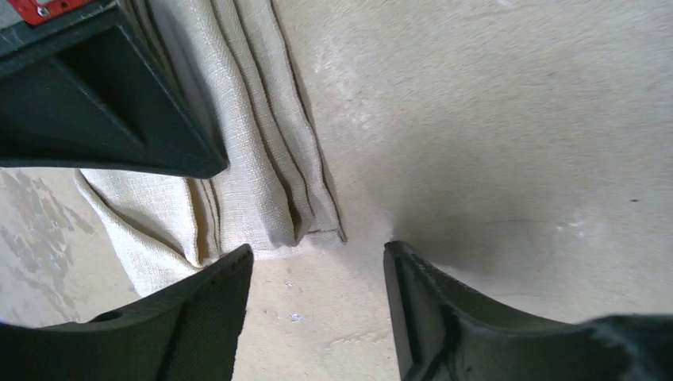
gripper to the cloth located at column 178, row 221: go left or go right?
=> From what I can see, left.
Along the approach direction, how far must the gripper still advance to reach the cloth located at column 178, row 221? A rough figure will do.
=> Around 1in forward.
